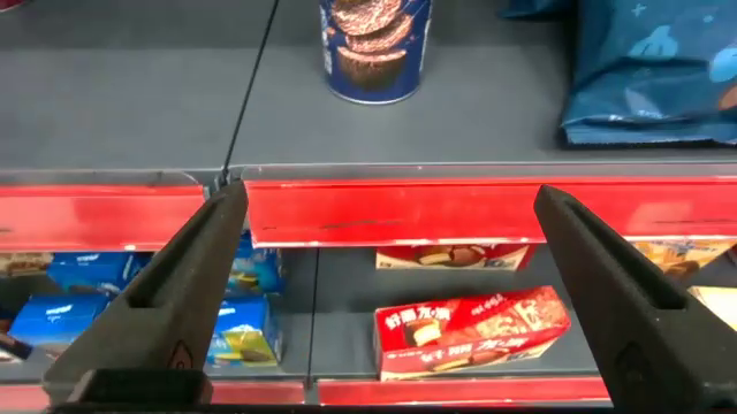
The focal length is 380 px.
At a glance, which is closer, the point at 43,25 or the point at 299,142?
the point at 299,142

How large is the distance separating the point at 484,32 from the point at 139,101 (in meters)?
0.253

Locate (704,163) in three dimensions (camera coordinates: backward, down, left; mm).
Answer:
(-197, -23, -179)

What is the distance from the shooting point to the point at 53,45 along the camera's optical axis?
275mm

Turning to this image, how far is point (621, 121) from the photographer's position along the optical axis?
0.629 feet

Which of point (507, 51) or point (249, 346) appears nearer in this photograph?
point (507, 51)

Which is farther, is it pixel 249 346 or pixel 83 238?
pixel 249 346

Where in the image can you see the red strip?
(403, 214)

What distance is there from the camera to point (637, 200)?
209 millimetres

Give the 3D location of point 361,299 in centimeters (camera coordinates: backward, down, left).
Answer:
(-60.4, 14.9, 0.8)

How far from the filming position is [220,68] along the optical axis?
255 mm

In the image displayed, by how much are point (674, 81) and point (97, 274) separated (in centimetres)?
63.2

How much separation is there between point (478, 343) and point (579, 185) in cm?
32.2

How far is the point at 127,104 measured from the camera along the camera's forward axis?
0.237 metres

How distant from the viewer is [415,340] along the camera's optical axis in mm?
463

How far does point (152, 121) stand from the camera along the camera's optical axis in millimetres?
227

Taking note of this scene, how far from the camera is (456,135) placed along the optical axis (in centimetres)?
22.3

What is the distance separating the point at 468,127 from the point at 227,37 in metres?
0.188
